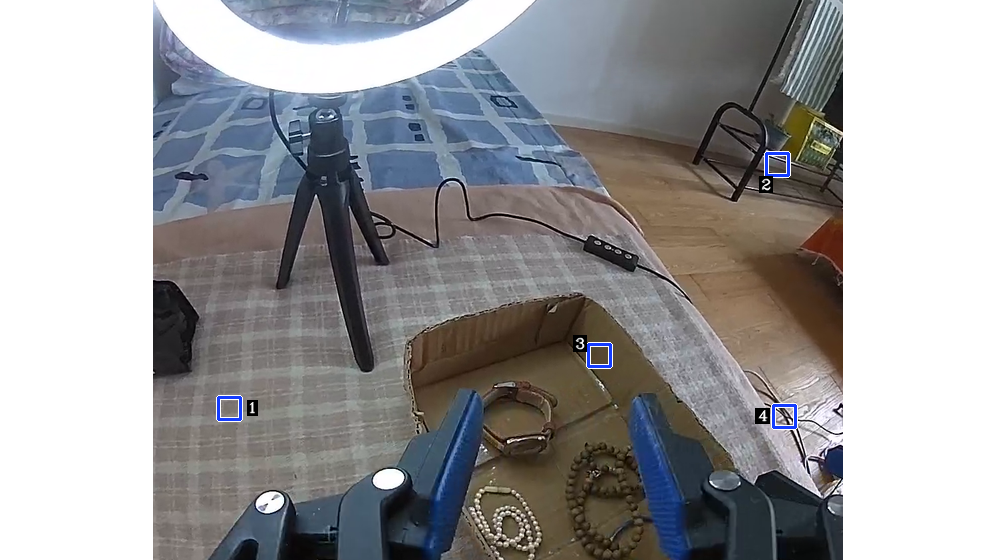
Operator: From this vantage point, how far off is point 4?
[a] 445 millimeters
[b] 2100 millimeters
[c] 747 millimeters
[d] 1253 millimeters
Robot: c
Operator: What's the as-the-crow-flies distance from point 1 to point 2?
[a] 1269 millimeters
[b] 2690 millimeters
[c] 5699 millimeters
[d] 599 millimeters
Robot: b
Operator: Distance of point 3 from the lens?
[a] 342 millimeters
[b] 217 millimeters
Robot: a
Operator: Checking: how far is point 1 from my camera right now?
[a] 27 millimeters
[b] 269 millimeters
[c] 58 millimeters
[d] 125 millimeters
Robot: b
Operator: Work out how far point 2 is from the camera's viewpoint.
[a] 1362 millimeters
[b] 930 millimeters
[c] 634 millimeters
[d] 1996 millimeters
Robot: d
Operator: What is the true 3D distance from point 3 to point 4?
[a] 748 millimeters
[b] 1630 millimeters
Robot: a
